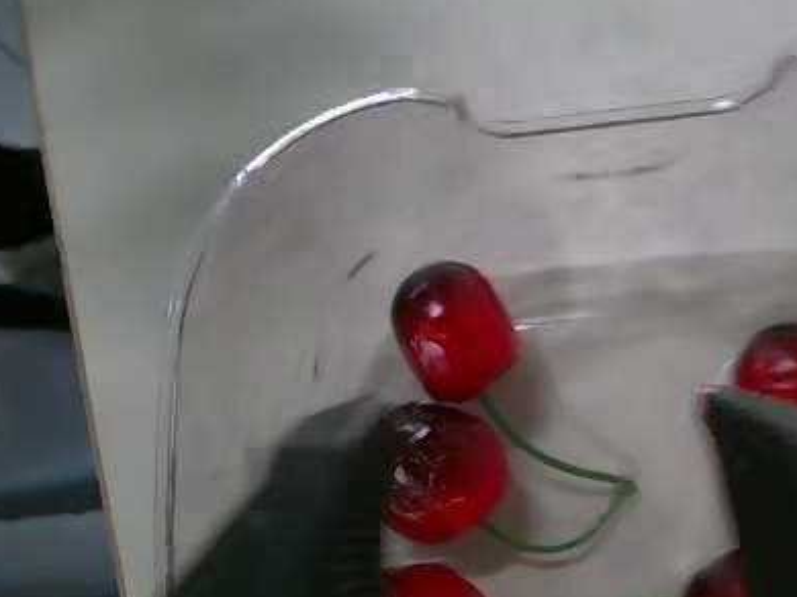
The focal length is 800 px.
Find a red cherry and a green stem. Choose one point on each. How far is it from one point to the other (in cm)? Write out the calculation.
Red cherry: pixel (452, 328), depth ≈ 17.6 cm
Green stem: pixel (626, 491), depth ≈ 19.0 cm
Gap across the image ≈ 5.6 cm
Depth gap = 19.0 - 17.6 = 1.4 cm
Total distance = sqrt(gap across the image^2 + depth gap^2) = sqrt(5.6^2 + 1.4^2) = 5.8 cm
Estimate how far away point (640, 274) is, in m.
0.20
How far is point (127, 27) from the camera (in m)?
0.24
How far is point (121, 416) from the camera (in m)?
0.21
